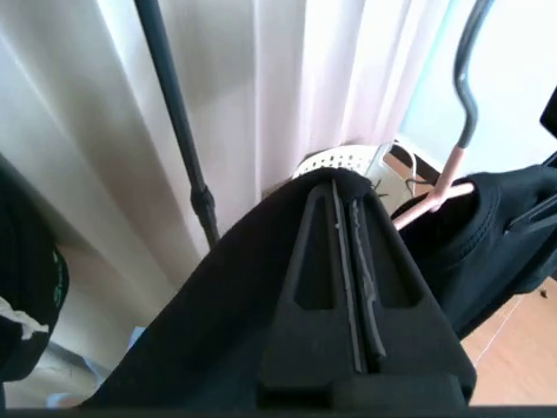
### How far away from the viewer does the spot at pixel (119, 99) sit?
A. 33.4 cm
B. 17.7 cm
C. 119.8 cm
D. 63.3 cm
D

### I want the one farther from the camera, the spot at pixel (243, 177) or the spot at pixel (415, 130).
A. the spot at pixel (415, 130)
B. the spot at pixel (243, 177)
A

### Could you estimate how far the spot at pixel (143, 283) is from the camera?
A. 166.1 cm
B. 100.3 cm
B

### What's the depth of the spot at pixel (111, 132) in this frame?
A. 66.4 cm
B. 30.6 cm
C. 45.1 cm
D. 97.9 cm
A

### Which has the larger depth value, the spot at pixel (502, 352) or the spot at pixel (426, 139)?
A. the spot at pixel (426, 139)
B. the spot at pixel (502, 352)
A

